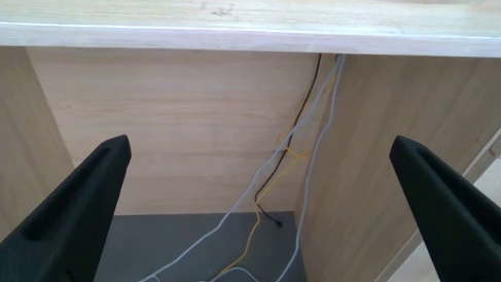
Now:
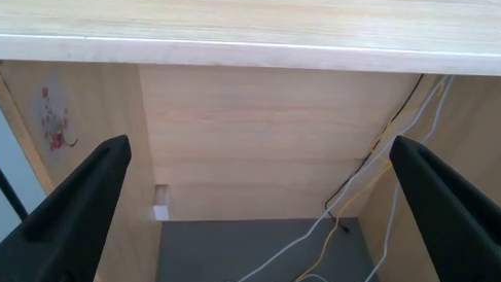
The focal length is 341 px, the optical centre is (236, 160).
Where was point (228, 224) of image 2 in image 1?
[159, 218]
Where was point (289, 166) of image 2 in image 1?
[207, 159]
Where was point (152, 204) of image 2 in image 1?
hidden
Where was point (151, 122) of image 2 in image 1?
[56, 116]
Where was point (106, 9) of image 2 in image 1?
out of view
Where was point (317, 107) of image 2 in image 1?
[218, 99]
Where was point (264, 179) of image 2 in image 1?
[186, 172]
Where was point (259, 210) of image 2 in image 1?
[190, 204]
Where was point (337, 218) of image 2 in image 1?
[271, 212]
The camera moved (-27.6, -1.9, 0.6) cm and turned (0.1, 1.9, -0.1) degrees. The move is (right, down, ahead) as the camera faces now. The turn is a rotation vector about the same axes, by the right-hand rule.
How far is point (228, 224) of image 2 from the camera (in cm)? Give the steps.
Same point in image 1: (159, 218)
Lens distortion: small
Corrected for the turn = (159, 218) rotated by (-0.1, -1.9, 0.1) degrees = (147, 219)
Disparity in x = 147 - 228 = -81 px
Pixels from centre = 147 - 236 = -89 px
Depth = (focal length * move right - pixels from centre * move ahead) / disparity = (341 * (-27.6) - (-89) * 0.6) / (-81) = (-9411.6 - (-53.4)) / (-81) = -9358.2 / (-81) = 115.5 cm
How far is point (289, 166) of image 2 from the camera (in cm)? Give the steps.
Same point in image 1: (207, 159)
Lens distortion: small
Corrected for the turn = (207, 159) rotated by (-0.1, -1.9, 0.1) degrees = (196, 160)
Disparity in x = 196 - 289 = -93 px
Pixels from centre = 196 - 236 = -40 px
Depth = (focal length * move right - pixels from centre * move ahead) / disparity = (341 * (-27.6) - (-40) * 0.6) / (-93) = (-9411.6 - (-24)) / (-93) = -9387.6 / (-93) = 100.9 cm
